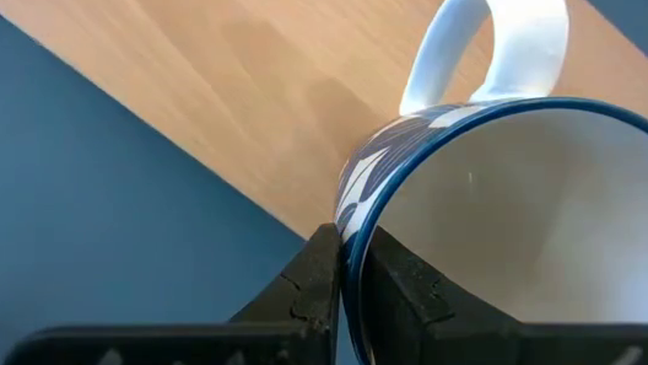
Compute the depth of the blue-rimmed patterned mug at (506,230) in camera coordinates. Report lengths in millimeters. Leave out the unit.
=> 131
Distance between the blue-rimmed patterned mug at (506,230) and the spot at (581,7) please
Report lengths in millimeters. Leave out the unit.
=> 156
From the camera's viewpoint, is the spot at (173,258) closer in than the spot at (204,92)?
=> no
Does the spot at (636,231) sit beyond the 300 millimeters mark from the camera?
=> no
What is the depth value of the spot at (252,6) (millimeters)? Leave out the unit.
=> 184
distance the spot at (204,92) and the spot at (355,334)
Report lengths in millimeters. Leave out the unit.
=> 136
